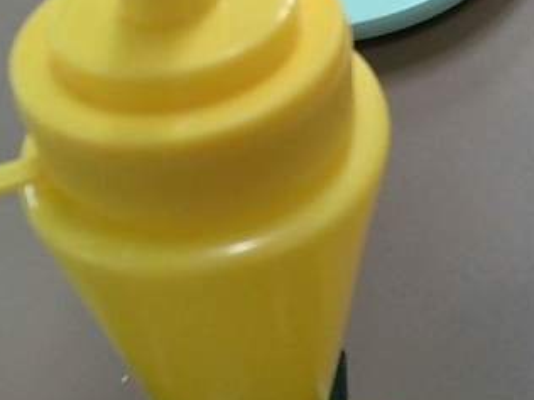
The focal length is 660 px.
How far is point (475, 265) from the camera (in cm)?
23.1
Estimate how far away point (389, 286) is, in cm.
23.5
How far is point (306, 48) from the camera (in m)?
0.066
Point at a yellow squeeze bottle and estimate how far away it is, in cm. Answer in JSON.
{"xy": [207, 115], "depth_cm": 6.2}
